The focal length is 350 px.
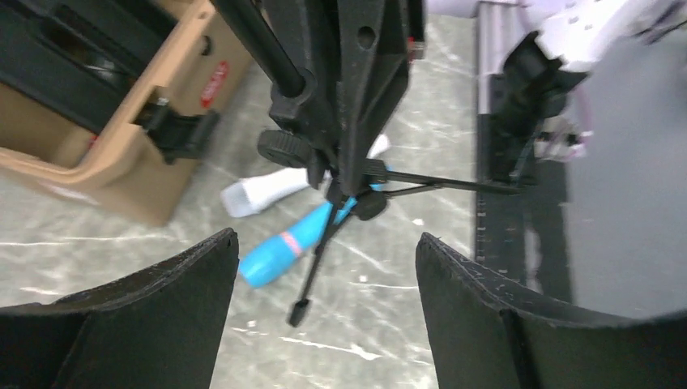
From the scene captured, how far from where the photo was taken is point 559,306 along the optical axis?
0.076 metres

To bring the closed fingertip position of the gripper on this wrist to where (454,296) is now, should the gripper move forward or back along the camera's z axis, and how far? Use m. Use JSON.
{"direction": "back", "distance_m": 0.050}

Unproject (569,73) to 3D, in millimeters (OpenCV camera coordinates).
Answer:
(257, -139, 390)

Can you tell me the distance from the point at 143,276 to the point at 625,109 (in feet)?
2.309

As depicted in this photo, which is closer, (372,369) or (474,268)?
(474,268)

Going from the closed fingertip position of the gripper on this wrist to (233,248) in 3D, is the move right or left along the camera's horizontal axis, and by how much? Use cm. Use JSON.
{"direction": "left", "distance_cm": 3.7}

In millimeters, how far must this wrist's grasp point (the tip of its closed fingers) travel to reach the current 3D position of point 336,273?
299

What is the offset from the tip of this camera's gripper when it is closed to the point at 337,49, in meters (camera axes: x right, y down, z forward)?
(0.003, -0.094, 0.033)

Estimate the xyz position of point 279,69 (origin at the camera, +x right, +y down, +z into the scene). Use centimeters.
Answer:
(-2.1, -4.3, 11.8)

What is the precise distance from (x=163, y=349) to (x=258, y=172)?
426 mm

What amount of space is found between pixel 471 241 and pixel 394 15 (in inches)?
14.17

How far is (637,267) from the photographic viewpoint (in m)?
0.444

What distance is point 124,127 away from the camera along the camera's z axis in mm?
318

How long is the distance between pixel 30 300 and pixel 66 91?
25.6cm

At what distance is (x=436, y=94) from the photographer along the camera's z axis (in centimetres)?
56.6

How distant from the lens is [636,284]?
1.424 feet

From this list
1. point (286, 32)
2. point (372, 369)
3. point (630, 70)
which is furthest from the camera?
point (630, 70)

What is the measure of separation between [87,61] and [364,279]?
0.439 metres

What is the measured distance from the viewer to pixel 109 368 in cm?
6.6

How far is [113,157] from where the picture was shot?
0.998ft

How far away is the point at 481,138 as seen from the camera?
52.2 centimetres

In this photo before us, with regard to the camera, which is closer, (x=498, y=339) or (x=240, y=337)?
(x=498, y=339)

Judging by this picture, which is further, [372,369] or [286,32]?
[372,369]

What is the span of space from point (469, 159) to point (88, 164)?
459mm

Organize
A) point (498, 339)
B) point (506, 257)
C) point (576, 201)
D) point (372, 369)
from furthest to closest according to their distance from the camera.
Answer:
1. point (576, 201)
2. point (506, 257)
3. point (372, 369)
4. point (498, 339)

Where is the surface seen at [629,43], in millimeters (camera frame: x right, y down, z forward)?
(515, -275, 620)

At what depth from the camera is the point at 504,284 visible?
0.092 meters
